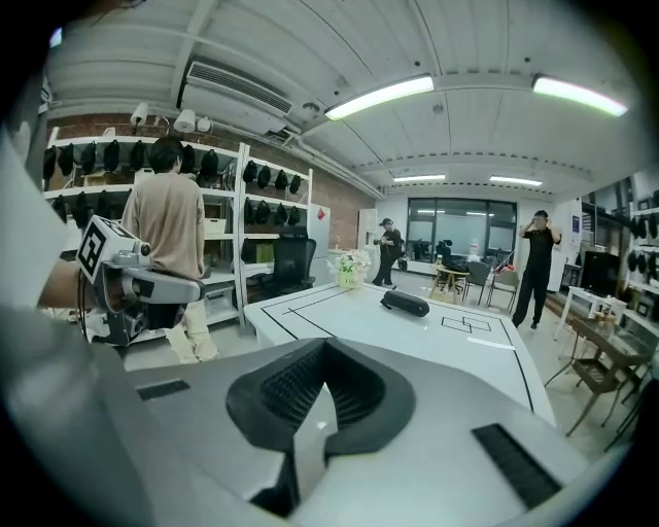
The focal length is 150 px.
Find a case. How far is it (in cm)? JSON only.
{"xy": [405, 304], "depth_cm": 47.5}
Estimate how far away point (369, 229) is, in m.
4.253
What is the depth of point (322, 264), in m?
2.617
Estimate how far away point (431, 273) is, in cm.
444.1
